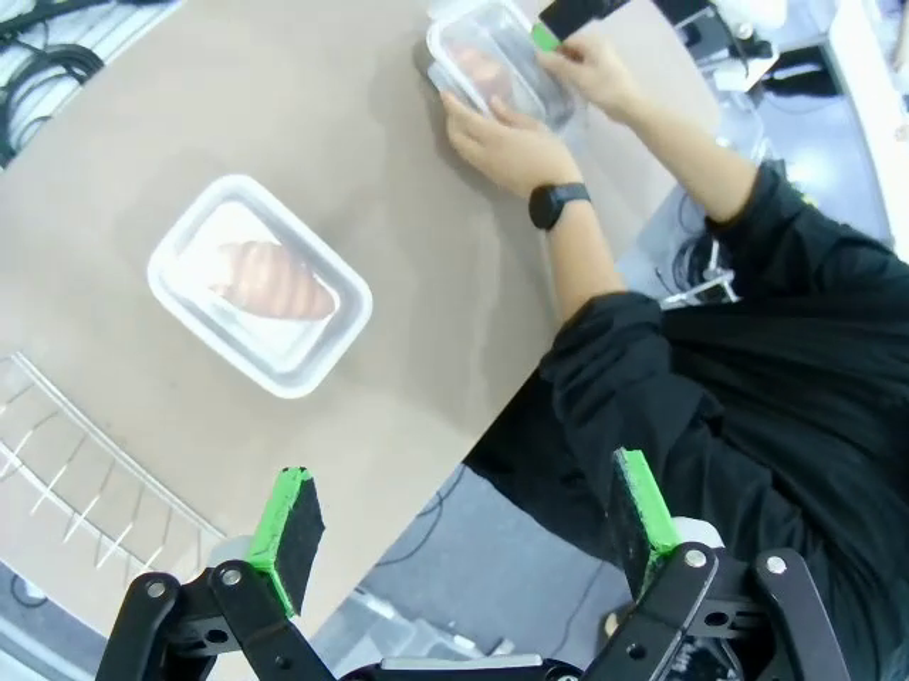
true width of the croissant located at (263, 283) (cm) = 6.6
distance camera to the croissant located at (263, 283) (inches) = 17.4
